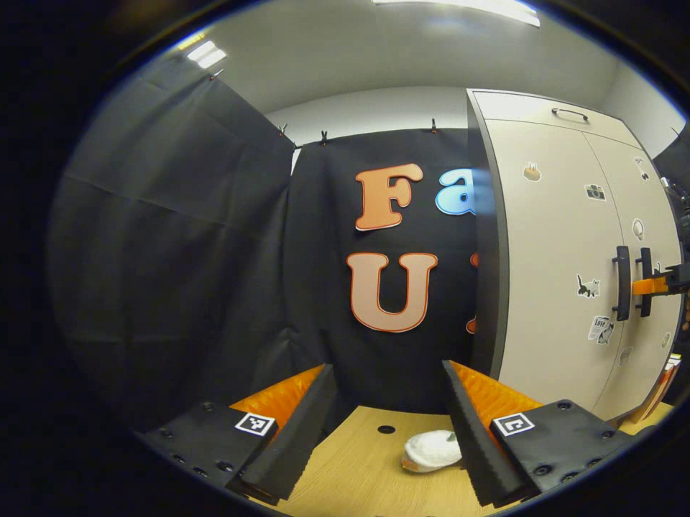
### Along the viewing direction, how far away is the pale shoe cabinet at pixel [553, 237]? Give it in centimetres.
25.6 cm

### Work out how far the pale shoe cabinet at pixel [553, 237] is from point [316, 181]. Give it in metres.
0.883 m

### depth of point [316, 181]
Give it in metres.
0.932 m

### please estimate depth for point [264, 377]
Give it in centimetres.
63.2 cm

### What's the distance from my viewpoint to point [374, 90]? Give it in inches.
67.0 in

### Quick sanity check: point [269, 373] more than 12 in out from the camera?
yes

